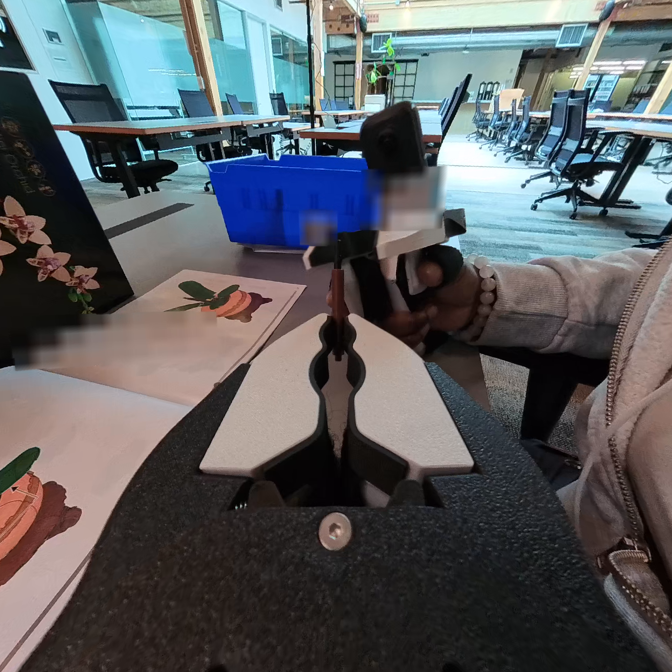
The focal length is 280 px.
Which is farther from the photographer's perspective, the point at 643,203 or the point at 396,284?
the point at 643,203

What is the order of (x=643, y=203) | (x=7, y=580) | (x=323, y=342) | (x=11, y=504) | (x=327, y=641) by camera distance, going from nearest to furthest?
(x=327, y=641) < (x=323, y=342) < (x=7, y=580) < (x=11, y=504) < (x=643, y=203)

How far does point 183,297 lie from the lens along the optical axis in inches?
12.75

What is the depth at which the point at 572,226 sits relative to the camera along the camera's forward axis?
266.2cm

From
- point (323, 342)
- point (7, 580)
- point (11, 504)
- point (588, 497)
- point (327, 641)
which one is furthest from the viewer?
point (588, 497)

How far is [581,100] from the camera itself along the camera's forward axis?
98.65 inches

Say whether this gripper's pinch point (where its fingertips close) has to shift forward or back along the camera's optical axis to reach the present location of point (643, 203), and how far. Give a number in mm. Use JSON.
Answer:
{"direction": "forward", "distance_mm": 3014}

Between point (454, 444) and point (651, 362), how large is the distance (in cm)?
17.5

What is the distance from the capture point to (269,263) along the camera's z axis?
15.72 inches

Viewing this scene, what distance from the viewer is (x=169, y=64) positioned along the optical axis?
4.261m

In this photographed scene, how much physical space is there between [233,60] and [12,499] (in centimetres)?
707.3

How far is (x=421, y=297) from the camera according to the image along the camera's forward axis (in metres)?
0.225

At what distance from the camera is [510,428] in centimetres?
100.7

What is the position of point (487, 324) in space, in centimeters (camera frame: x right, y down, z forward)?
(13.2, -1.0, 24.5)

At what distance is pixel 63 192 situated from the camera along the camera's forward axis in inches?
9.57

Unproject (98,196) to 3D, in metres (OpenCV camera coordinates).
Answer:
(-2.771, -1.630, 3.294)

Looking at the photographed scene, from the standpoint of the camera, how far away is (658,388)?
0.155 meters

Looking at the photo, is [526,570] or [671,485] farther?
[671,485]

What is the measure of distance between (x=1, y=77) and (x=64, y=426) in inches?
9.75

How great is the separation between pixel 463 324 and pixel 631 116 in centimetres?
570.0

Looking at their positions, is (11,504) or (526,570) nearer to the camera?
(526,570)

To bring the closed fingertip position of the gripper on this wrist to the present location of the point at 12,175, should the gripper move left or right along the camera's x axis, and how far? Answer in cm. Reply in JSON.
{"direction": "left", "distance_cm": 24.3}

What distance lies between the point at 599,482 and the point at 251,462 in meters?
0.225

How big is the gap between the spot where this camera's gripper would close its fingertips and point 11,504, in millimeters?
203

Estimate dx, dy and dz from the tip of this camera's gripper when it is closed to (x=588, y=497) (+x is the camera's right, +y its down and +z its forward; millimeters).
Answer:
(166, 115, 41)

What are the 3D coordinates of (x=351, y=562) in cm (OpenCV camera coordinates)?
(0.2, 3.7, 4.6)

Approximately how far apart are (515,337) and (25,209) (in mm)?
423
